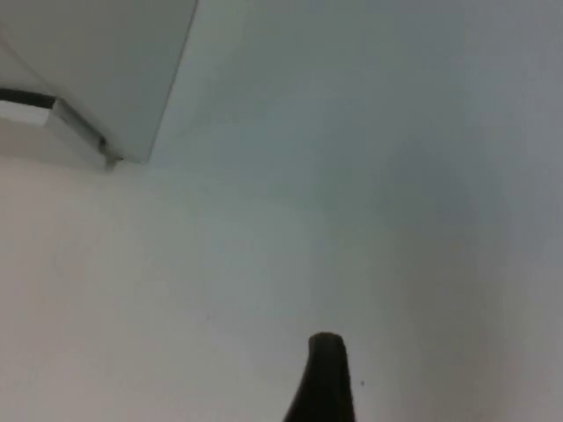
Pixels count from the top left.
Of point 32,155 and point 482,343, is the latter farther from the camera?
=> No
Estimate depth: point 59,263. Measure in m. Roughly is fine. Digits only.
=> 0.41
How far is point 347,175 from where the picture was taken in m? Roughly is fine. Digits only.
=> 0.39
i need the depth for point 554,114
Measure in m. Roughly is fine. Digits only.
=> 0.38
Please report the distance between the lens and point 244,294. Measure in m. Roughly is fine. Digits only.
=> 0.38
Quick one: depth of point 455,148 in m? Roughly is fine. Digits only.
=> 0.39
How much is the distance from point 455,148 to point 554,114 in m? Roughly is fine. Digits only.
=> 0.07
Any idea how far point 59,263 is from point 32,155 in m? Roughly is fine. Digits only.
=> 0.09
